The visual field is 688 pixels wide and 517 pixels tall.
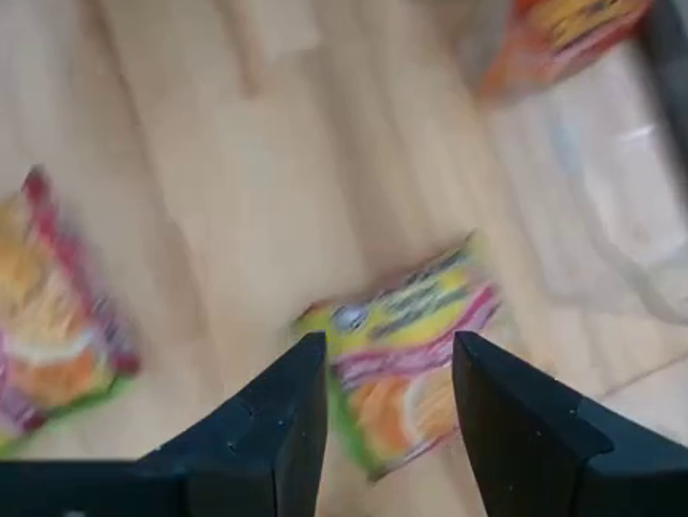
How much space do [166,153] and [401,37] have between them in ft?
0.615

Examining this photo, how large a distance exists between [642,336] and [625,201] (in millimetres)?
105

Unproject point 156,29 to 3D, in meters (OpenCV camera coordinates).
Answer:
(-0.124, -0.151, 0.344)

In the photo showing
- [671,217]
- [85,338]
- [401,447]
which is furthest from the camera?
[671,217]

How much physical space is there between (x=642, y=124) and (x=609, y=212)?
0.081m

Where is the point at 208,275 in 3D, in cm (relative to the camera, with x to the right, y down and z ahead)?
(-8.6, 1.1, 33.2)

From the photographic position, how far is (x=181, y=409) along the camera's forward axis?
1.048 ft

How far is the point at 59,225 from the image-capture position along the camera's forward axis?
284 millimetres

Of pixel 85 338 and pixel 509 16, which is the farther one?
pixel 509 16

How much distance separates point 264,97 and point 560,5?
190 millimetres

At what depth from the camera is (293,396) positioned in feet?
0.246

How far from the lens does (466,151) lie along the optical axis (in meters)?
0.379

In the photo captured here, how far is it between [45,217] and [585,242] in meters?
0.361

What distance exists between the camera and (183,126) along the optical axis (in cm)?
34.0

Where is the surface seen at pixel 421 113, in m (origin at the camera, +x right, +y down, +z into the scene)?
(0.056, -0.104, 0.375)

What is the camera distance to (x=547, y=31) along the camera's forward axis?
1.023ft

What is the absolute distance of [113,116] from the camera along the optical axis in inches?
13.07

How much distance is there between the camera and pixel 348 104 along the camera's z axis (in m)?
0.365

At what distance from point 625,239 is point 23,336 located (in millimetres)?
407

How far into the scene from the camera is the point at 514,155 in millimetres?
386

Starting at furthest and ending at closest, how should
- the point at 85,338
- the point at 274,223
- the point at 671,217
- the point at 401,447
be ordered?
the point at 671,217 > the point at 274,223 > the point at 401,447 > the point at 85,338

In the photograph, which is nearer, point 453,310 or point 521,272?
point 453,310

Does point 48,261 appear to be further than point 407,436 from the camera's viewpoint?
No
